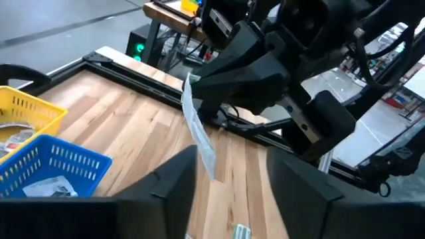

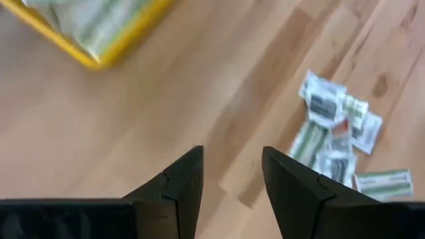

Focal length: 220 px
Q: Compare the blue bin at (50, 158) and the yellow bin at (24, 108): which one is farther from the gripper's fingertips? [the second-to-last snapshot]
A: The yellow bin
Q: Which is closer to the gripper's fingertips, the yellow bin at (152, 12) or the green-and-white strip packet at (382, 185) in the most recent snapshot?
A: The yellow bin
